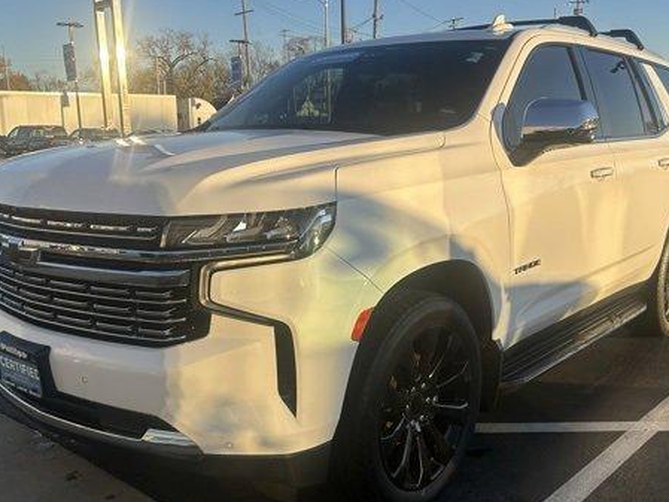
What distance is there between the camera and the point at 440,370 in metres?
3.31

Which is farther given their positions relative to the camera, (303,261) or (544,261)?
(544,261)

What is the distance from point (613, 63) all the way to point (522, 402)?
219 centimetres

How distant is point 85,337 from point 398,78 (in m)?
2.13

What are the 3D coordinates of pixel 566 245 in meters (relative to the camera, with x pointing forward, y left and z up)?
(4.00, -1.17, 0.03)

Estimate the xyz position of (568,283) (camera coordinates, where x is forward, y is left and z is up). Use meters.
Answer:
(4.10, -1.21, -0.17)

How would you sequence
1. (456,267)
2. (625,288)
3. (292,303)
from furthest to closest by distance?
(625,288), (456,267), (292,303)

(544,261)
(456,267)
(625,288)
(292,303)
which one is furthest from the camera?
(625,288)

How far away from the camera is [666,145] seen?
527cm

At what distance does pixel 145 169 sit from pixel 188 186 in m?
0.28

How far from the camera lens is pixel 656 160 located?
16.6 ft

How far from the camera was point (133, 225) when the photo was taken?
2594 millimetres

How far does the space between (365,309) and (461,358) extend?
810 mm

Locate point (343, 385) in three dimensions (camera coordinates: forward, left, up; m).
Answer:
(2.72, -0.03, -0.46)

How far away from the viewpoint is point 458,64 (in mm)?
3982

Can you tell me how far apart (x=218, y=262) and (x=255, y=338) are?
0.88 ft

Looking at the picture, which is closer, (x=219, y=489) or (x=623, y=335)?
(x=219, y=489)

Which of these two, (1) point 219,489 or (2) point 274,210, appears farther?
(1) point 219,489

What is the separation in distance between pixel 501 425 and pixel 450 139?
1706 millimetres

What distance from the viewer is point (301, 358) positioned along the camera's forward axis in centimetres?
256

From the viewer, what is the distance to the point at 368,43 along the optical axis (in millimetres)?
4623

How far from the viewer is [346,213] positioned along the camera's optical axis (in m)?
2.71

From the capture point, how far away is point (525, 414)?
4.34 meters
